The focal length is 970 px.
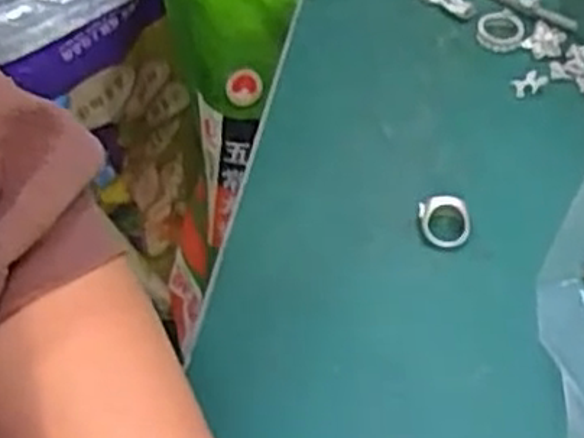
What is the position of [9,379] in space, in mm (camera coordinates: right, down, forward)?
(-89, 51, 304)

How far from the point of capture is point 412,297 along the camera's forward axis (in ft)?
1.350

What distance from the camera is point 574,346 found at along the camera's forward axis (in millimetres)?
404

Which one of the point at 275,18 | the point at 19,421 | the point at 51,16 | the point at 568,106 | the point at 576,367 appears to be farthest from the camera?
the point at 51,16

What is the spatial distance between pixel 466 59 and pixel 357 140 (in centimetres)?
8.7

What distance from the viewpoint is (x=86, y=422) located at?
29.1 centimetres

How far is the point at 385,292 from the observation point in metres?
0.411

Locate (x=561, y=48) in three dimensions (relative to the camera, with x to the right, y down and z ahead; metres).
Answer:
(0.136, -0.087, 0.508)

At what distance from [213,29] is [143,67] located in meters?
0.260

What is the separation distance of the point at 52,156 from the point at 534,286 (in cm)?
20.8

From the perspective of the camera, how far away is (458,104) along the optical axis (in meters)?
0.488

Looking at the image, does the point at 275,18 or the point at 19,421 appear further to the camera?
the point at 275,18

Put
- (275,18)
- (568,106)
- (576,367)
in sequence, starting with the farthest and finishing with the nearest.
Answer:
(275,18) > (568,106) > (576,367)

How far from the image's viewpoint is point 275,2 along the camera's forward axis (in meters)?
0.716

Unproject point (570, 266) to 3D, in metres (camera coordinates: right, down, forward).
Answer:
(0.115, 0.019, 0.419)

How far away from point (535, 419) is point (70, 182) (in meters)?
0.195

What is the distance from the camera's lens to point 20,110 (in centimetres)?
32.0

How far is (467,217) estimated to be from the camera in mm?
431

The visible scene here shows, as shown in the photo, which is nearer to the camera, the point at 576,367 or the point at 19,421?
the point at 19,421

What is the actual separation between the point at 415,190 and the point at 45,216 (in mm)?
196

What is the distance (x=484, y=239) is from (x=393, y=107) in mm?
85

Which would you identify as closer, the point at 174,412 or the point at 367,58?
the point at 174,412

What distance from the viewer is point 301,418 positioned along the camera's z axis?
37.8 centimetres
